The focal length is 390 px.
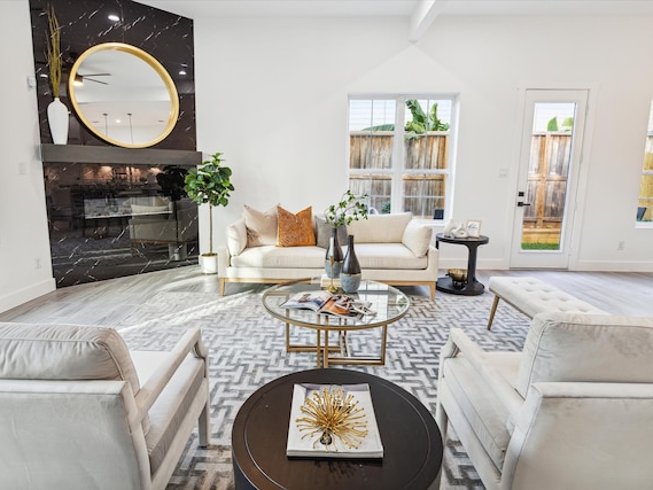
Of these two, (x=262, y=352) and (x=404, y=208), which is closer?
(x=262, y=352)

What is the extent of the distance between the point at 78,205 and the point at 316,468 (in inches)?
165

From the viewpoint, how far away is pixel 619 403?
1.02 m

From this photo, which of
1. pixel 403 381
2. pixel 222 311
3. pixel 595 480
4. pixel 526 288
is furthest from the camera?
pixel 222 311

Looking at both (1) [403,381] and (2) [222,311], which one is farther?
(2) [222,311]

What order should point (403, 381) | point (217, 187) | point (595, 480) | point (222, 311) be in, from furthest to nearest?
1. point (217, 187)
2. point (222, 311)
3. point (403, 381)
4. point (595, 480)

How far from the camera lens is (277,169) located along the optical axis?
4970 mm

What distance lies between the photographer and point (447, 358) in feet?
5.61

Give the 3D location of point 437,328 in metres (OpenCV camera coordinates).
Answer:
(0.86, 0.65, 3.08)

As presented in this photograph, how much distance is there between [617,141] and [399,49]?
9.36ft

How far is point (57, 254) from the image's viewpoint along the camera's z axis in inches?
157

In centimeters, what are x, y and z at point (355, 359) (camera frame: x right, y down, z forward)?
(18, 72, 250)

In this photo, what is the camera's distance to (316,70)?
477cm

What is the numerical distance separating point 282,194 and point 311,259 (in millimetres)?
1489

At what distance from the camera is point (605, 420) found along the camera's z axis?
103cm

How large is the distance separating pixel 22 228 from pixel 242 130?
2.55 m

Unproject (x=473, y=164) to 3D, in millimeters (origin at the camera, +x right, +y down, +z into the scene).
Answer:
(1808, -991, 4910)

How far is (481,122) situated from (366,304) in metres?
3.55

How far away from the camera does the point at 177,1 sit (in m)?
4.26

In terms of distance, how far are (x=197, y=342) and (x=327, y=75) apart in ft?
13.2

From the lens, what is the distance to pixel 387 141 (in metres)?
5.06

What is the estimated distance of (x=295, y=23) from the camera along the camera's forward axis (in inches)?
184
